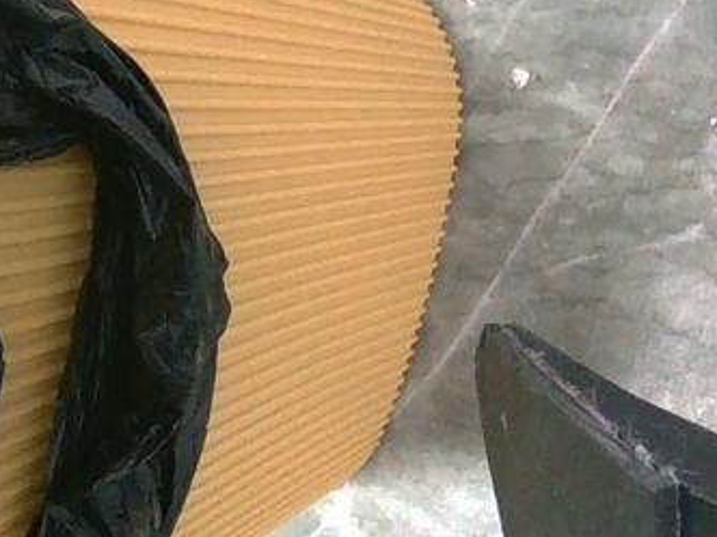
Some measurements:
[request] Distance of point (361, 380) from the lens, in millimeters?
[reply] Roughly 287 mm from the viewpoint.
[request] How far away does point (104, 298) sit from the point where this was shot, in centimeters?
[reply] 15.4 cm, roughly.
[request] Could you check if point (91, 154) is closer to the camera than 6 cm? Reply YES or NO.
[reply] NO
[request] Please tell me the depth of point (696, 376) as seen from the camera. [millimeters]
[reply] Estimated at 265 mm.
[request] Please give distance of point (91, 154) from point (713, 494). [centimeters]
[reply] Around 10.2 cm.
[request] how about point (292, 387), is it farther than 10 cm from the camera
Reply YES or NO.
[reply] YES
